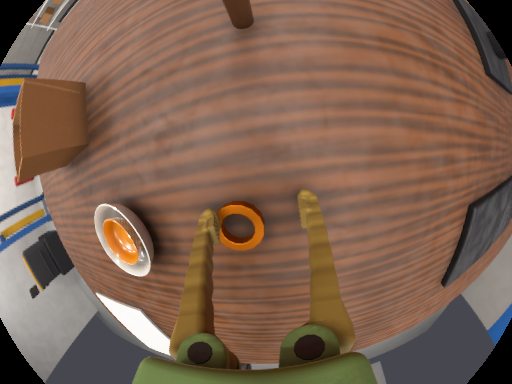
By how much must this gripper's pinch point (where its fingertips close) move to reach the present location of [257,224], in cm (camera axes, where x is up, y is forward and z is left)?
(-1.4, 0.1, 0.1)

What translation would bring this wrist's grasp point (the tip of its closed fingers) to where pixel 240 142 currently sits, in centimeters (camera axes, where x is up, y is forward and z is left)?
(6.8, -0.8, 1.7)

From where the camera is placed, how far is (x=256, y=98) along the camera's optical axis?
5.87 inches

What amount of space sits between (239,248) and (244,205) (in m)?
0.05

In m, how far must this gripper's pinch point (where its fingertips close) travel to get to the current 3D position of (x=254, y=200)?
0.01

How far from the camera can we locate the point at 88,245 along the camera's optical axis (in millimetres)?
261

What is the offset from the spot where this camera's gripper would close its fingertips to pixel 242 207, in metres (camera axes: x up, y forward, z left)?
(0.004, -0.003, 0.015)

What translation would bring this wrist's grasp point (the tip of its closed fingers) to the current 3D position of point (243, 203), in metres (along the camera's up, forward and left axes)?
(0.007, 0.002, 0.015)

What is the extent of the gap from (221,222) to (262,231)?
44 mm

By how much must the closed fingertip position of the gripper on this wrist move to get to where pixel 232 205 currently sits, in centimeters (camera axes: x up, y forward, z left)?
(0.6, -0.2, 2.6)

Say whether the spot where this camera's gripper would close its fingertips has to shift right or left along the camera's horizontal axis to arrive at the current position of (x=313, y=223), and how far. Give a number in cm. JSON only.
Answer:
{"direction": "right", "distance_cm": 3.7}

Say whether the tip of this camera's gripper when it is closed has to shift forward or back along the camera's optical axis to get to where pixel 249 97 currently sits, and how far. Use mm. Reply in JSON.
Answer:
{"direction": "back", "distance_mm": 23}

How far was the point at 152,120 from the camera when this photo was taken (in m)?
0.16

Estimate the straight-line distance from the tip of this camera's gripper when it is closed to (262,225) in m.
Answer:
0.02

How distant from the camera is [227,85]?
147mm

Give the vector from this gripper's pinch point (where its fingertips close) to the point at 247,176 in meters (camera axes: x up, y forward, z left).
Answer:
(0.035, 0.001, 0.011)

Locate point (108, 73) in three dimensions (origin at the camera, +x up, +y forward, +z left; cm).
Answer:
(17.8, 14.4, 22.2)

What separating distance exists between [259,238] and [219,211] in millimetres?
51

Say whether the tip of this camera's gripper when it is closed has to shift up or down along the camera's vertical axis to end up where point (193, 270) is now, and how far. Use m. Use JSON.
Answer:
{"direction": "down", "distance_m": 0.025}

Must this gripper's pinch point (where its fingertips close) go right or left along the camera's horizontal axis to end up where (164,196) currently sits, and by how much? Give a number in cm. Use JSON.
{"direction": "left", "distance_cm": 11.5}
